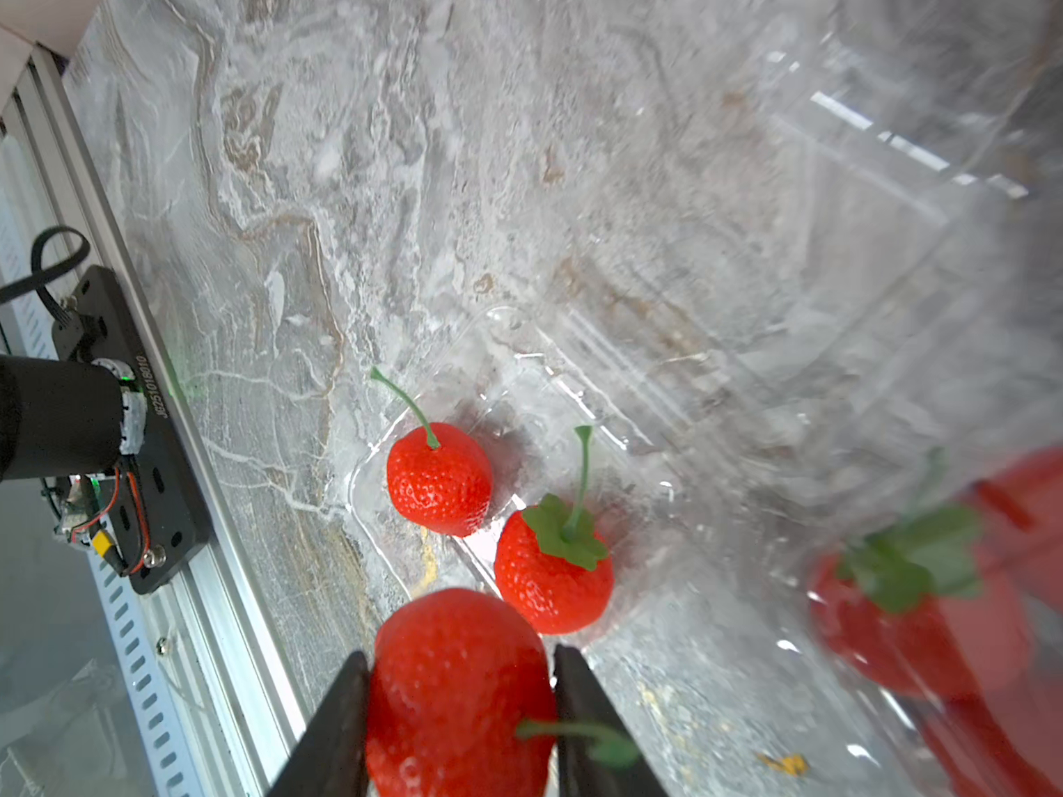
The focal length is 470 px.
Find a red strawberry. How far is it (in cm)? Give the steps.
Pixel: (457, 708)
Opposite edges: (367, 711), (556, 711)
Size in pixels = 556 − 367 = 189 px
Actual size ≈ 3.1 cm
Distance from the camera = focal length × actual size ÷ size in pixels = 470 × 3.1 ÷ 189 = 7.7 cm
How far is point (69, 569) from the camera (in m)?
0.32
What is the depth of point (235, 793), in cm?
24.4
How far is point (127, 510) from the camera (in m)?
0.27
